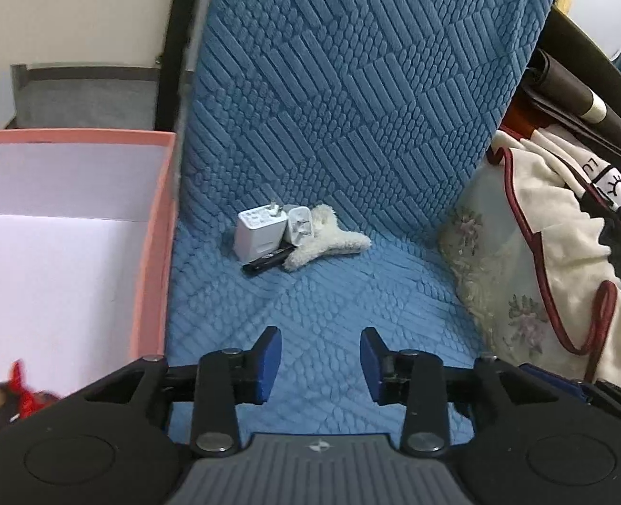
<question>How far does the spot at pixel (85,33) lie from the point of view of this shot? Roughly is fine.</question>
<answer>0.25 m.</answer>
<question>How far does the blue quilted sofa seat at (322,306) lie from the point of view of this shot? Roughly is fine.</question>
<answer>0.38 m.</answer>
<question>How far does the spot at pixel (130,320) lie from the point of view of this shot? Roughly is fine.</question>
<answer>0.30 m.</answer>
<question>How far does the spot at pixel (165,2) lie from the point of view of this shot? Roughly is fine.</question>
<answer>0.25 m.</answer>
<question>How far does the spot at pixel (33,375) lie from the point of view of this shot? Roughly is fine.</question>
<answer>0.23 m.</answer>
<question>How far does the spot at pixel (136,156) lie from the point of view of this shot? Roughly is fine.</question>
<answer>0.32 m.</answer>
